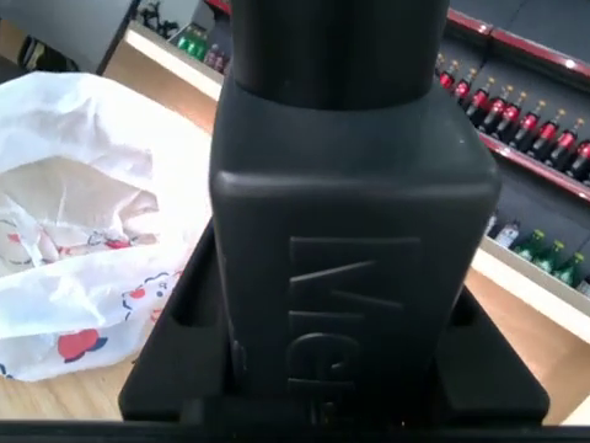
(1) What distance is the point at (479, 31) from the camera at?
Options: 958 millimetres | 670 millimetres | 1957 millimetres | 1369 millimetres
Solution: 1957 millimetres
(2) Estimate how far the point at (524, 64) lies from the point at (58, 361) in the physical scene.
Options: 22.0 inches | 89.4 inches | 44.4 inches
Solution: 89.4 inches
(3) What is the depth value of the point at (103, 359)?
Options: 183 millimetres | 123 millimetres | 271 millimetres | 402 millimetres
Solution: 271 millimetres
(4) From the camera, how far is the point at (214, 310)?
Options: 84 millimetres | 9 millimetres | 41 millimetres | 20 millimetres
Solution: 84 millimetres
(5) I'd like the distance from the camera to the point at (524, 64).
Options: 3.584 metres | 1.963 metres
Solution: 1.963 metres
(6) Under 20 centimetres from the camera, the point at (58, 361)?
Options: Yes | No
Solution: No
